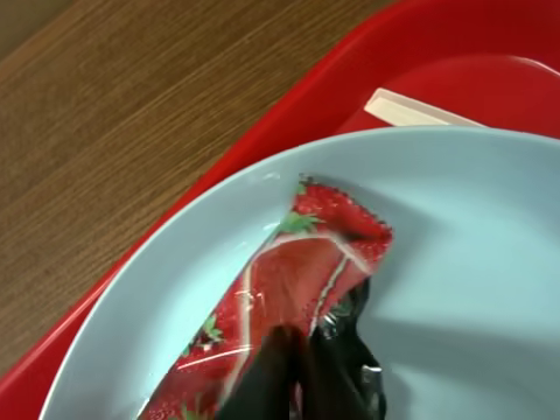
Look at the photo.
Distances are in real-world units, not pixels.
> Pixel x=397, y=401 is how far from pixel x=215, y=393? Tell me briefly.
~1.9 inches
> I'd like the distance from the camera to pixel x=354, y=298. Tell me briefly.
Roughly 3.9 inches from the viewpoint.
> What's the distance to pixel x=352, y=203 from the camera position? Tell me briefly.
Looks like 4.0 inches.
